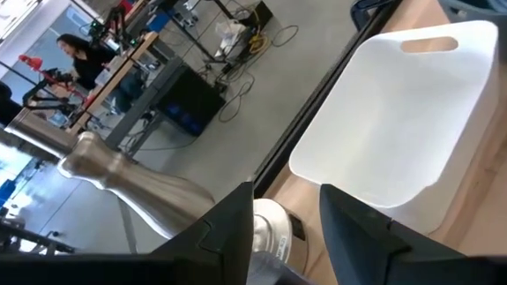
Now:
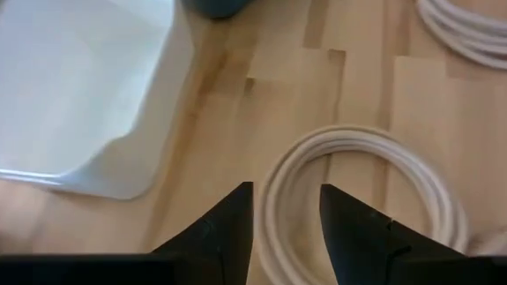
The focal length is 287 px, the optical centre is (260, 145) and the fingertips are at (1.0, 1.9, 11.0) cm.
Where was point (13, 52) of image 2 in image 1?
[342, 104]
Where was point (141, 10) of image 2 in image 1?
[445, 65]
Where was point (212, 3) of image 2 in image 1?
out of view
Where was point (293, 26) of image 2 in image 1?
out of view
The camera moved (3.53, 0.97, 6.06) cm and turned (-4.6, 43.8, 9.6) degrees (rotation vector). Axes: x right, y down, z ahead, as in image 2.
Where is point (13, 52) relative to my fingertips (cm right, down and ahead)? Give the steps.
Match in image 1: (342, 104)
Lens distortion: small
Corrected for the turn = (342, 104) rotated by (4.6, -43.8, -9.6) degrees = (97, 80)
Disparity in x = 97 - 13 = 84 px
Pixels from centre = 97 - 260 = -163 px
Depth = (focal length * move right - pixels from centre * move ahead) / disparity = (287 * 3.53 - (-163) * 6.06) / 84 = (1013.11 - (-987.78)) / 84 = 2000.89 / 84 = 23.8 cm
Right of the camera ≈ -20.8 cm
Down from the camera ≈ -7.8 cm
From the fingertips = (right, down, depth) - fingertips = (-20.8, -7.8, 23.8) - (1.0, 1.9, 11.0) = (-21.8, -9.7, 12.8) cm
Would the fingertips close on that exact spot? no
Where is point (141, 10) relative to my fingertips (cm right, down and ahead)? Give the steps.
Match in image 1: (445, 65)
Lens distortion: small
Corrected for the turn = (445, 65) rotated by (4.6, -43.8, -9.6) degrees = (191, 42)
Disparity in x = 191 - 141 = 50 px
Pixels from centre = 191 - 260 = -69 px
Depth = (focal length * move right - pixels from centre * move ahead) / disparity = (287 * 3.53 - (-69) * 6.06) / 50 = (1013.11 - (-418.14)) / 50 = 1431.25 / 50 = 28.6 cm
Right of the camera ≈ -12.1 cm
Down from the camera ≈ -13.6 cm
From the fingertips = (right, down, depth) - fingertips = (-12.1, -13.6, 28.6) - (1.0, 1.9, 11.0) = (-13.1, -15.5, 17.6) cm
Would the fingertips close on that exact spot? no
